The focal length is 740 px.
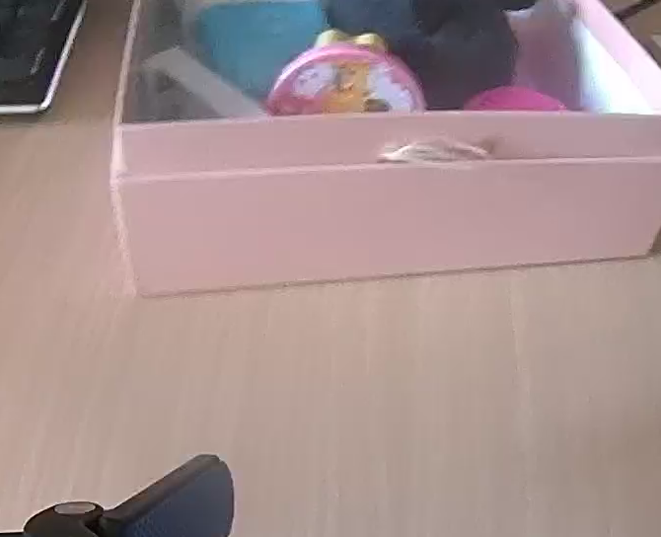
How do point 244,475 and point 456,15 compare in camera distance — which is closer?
point 244,475

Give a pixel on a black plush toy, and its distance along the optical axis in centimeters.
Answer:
(425, 19), 27.1 centimeters

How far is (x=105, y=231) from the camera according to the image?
0.274 m

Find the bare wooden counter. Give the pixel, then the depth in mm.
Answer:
(366, 404), 228 mm

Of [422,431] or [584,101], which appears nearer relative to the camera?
[422,431]

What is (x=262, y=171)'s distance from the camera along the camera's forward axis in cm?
22.1

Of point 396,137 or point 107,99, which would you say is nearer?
point 396,137

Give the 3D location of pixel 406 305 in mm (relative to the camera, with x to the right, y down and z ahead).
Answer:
(27, 13, 257)

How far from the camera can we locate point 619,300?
264 mm

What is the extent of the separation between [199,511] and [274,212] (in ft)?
0.405

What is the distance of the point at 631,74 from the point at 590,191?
62mm

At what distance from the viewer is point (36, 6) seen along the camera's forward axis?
0.325m

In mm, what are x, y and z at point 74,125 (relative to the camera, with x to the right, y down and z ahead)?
(-118, -64, 318)

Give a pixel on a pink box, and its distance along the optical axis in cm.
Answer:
[405,206], 23.9 cm

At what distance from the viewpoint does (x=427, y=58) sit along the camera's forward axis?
0.919ft

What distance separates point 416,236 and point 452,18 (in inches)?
3.59

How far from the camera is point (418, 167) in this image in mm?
228

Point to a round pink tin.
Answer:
(346, 83)

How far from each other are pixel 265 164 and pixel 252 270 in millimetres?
44

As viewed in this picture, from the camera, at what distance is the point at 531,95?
0.294 metres

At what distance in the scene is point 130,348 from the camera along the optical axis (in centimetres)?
23.8
